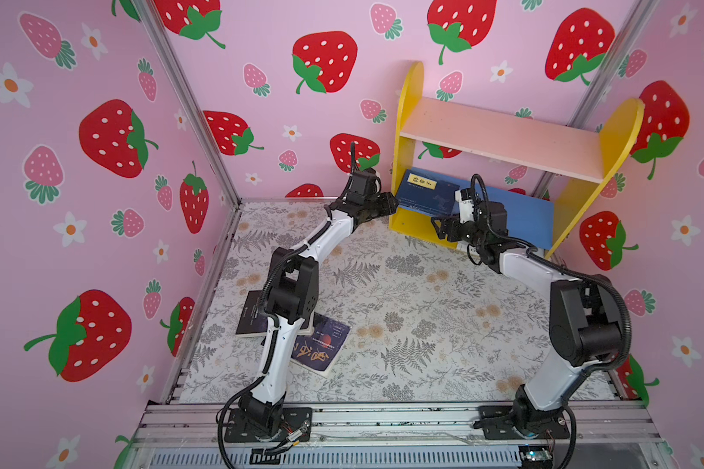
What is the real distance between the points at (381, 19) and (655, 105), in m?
0.69
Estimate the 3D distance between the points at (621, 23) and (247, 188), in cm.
126.2
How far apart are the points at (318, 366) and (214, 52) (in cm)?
88.4
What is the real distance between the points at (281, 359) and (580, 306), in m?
0.55
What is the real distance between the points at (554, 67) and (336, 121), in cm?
66.0
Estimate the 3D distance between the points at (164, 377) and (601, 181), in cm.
121.3
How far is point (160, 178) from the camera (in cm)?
83.6
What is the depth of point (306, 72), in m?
0.91
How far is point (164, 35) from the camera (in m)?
0.81
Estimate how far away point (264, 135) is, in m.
1.07
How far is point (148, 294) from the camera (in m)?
0.79
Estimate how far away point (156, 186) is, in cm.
82.3
